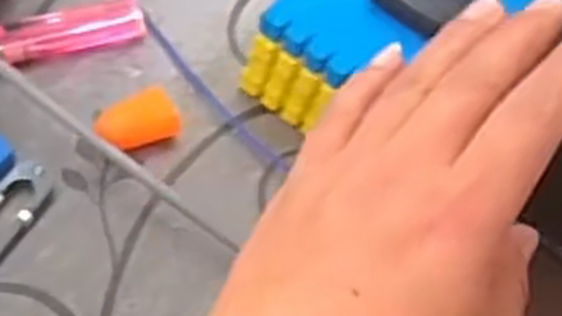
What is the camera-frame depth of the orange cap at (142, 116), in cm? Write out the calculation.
Edges: (102, 140), (176, 104)
Real size across the view ≈ 3.6 cm
Apparent size = √((176 − 102)² + (140 − 104)²) = 82 px
Focal length ≈ 970 px
Distance from the camera = focal length × real size / apparent size = 970 × 3.6 / 82 = 42.6 cm
